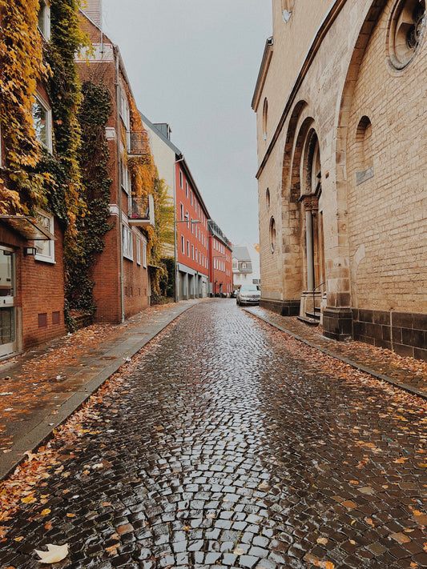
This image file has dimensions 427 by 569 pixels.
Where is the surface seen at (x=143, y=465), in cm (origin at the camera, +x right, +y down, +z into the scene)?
(-58, 150, 315)

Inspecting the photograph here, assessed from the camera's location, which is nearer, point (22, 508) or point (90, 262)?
point (22, 508)

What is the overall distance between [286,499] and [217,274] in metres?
65.1

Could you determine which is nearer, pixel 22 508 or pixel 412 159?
pixel 22 508

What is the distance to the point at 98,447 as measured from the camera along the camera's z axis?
11.7 ft

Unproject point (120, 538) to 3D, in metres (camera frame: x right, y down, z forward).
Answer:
(-0.54, 1.49, 2.22)

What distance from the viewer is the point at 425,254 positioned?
6617 millimetres

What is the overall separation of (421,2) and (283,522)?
9.35m

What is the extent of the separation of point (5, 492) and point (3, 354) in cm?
540

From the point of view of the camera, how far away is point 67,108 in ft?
35.8

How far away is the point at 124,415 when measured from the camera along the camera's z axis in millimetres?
4426

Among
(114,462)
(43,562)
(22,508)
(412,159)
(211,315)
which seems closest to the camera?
(43,562)

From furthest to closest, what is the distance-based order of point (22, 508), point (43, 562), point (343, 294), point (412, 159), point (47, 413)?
1. point (343, 294)
2. point (412, 159)
3. point (47, 413)
4. point (22, 508)
5. point (43, 562)

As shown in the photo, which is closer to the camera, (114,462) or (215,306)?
(114,462)

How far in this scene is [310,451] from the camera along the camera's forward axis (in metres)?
3.35

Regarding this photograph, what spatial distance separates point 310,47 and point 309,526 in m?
13.3

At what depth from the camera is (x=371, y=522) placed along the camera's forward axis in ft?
7.65

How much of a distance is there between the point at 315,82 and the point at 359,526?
12702 millimetres

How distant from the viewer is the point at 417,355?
6730 millimetres

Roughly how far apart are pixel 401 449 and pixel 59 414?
140 inches

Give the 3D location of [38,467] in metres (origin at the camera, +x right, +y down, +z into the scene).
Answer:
(-1.46, 1.54, 3.18)

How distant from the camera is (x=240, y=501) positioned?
258 centimetres

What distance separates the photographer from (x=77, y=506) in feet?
8.46
